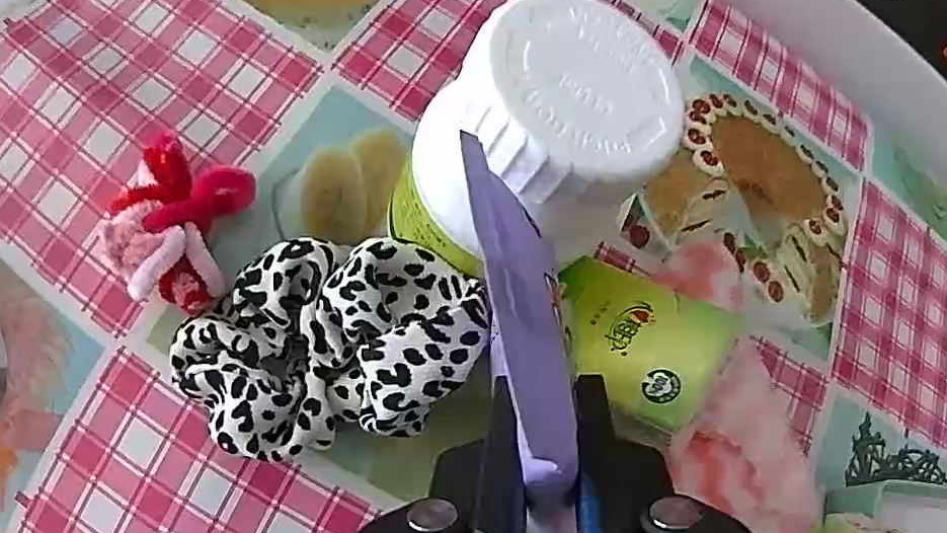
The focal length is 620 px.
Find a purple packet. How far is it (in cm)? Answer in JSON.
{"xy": [518, 258], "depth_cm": 10.2}
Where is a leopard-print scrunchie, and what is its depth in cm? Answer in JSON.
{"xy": [315, 341], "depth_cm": 16.0}
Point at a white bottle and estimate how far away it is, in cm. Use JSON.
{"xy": [568, 94], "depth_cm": 12.6}
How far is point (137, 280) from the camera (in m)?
0.144
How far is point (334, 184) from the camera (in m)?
0.206
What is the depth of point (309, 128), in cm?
20.9
